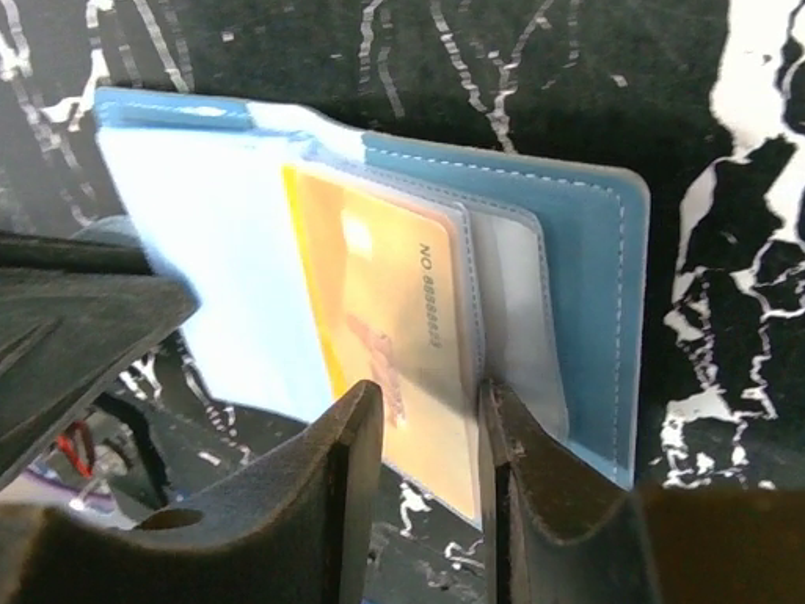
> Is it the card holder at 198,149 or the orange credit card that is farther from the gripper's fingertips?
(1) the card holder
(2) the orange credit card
1
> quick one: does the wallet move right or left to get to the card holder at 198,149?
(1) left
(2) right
1
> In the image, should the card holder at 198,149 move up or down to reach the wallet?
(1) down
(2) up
1
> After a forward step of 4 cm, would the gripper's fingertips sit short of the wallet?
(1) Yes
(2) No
2
